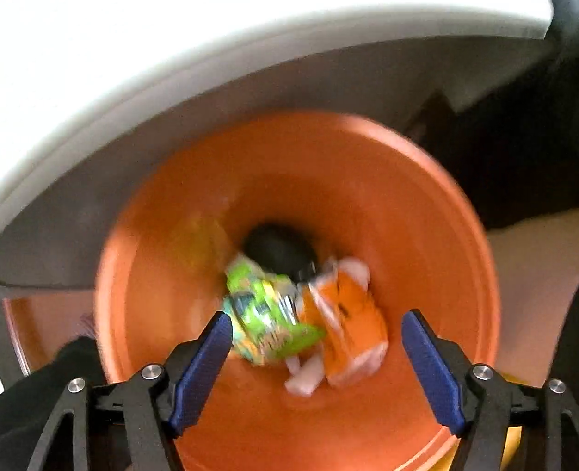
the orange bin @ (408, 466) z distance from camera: 121 mm
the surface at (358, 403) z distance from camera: 230 mm
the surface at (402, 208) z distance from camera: 195 mm
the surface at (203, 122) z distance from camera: 127 mm
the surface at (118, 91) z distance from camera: 67 mm
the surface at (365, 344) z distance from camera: 257 mm
